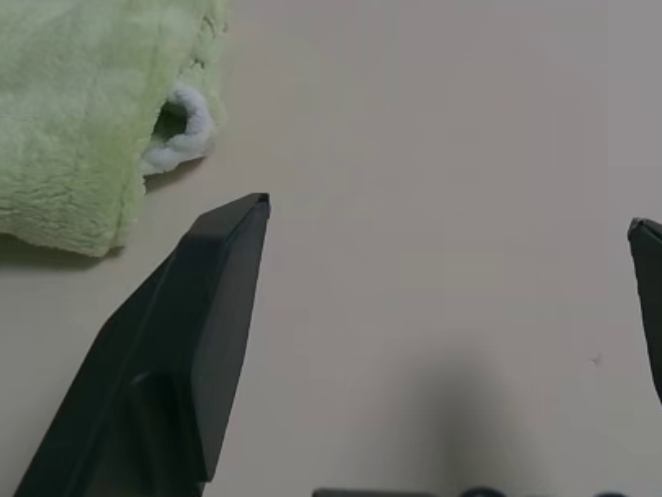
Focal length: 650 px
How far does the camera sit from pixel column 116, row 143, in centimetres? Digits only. 18.5
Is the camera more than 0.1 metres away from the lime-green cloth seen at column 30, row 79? Yes.
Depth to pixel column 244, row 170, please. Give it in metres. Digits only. 0.214
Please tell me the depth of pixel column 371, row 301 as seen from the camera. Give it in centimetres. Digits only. 17.8
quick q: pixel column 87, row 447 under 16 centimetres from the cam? Yes.
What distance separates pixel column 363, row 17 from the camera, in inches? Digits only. 10.2
